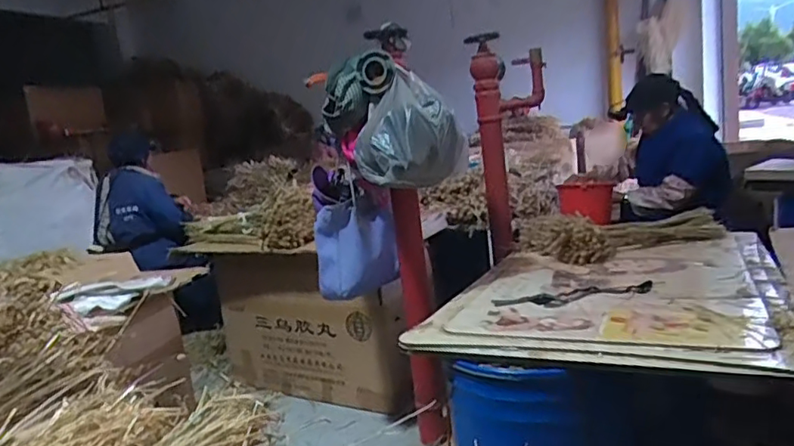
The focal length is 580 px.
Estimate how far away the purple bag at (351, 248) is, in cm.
163.1
